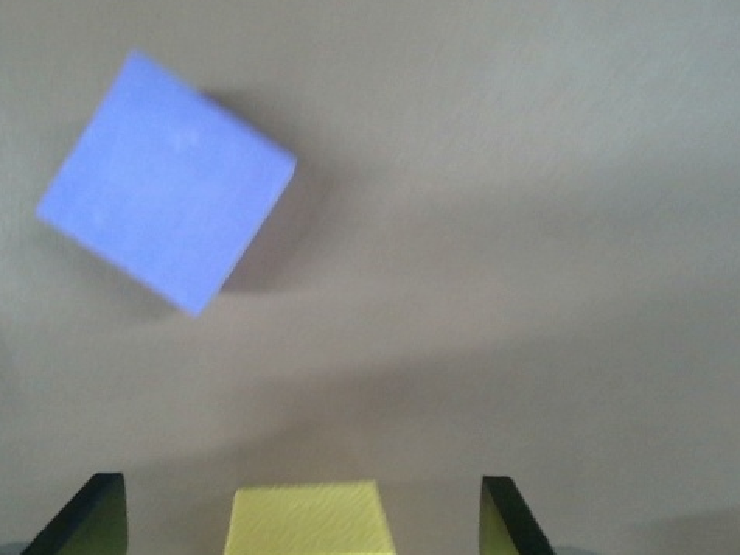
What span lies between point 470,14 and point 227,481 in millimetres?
223

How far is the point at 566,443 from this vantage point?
27.7 centimetres

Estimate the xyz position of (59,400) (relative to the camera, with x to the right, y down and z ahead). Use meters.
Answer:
(-0.131, 0.052, 0.246)

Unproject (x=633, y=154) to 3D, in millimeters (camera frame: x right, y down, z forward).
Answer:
(114, -53, 267)

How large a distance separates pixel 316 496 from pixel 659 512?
163 mm

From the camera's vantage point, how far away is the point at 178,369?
0.25 metres

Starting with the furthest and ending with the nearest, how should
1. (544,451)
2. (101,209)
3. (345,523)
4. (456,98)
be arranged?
(544,451), (456,98), (345,523), (101,209)

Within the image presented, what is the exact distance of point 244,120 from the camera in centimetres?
24.3

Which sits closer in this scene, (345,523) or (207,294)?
(207,294)

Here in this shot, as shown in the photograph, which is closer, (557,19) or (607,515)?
(557,19)

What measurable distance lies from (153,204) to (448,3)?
149mm

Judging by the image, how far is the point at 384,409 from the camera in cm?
26.5

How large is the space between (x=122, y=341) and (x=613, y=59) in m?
0.24

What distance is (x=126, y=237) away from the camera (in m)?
0.19

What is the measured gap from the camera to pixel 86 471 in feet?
0.82

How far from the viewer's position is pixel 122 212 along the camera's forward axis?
0.607 ft

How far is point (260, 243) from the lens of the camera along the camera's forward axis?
249 mm

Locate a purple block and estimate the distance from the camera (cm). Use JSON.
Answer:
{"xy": [167, 184], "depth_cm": 18.6}
